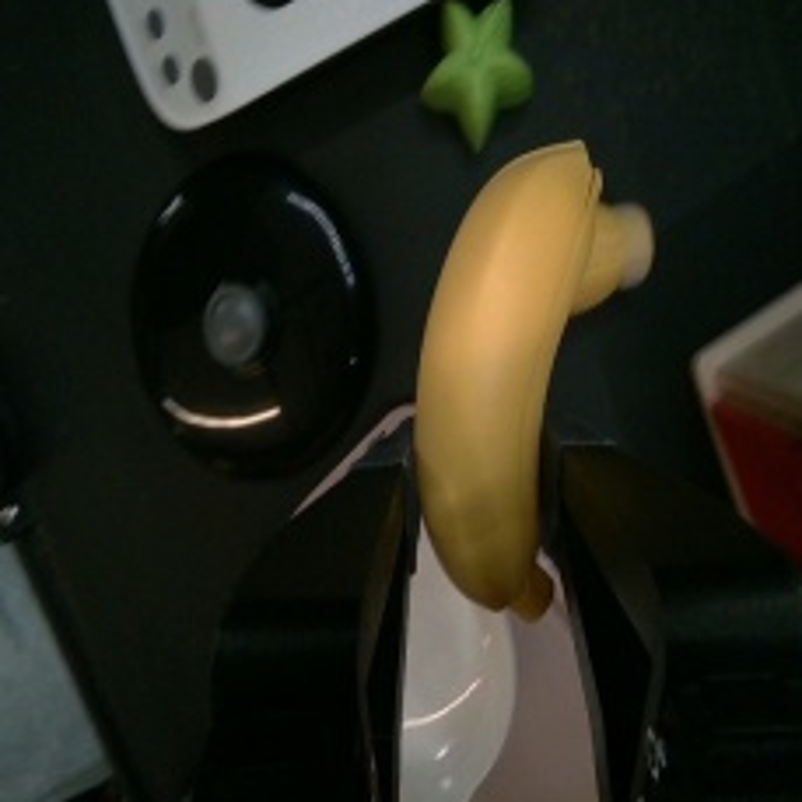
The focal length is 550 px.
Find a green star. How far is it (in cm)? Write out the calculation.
Position in the image: (474, 68)
Opposite edges: (440, 61), (531, 85)
Apparent size = √((531 - 440)² + (85 - 61)²) = 94 px
True size ≈ 4.0 cm
Depth = focal length × true size / apparent size = 550 × 4.0 / 94 = 23.4 cm
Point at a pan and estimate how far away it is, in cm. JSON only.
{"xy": [429, 705], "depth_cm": 25.1}
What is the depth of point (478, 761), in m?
0.25
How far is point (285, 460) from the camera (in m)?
0.24
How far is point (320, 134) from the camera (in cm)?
24.7
